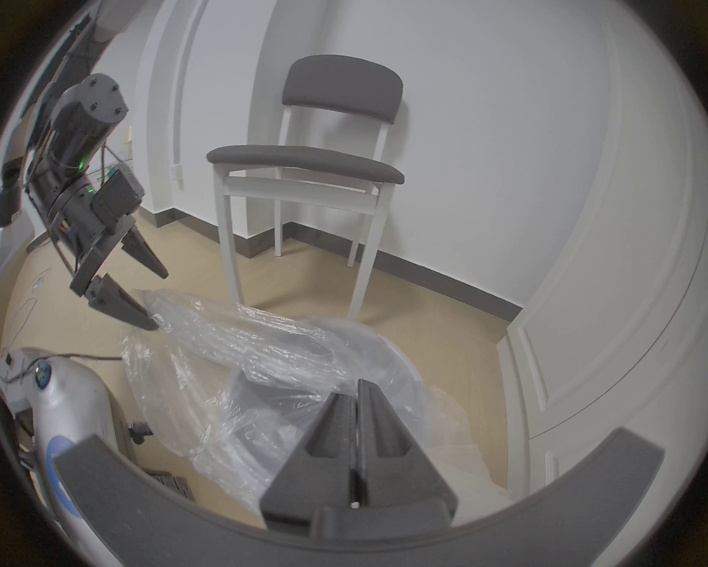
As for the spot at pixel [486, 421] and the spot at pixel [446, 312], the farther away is the spot at pixel [446, 312].
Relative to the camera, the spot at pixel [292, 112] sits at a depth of 20.0 inches.
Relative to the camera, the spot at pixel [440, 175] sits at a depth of 23.8 inches.
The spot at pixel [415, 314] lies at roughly 27.1 inches from the camera.
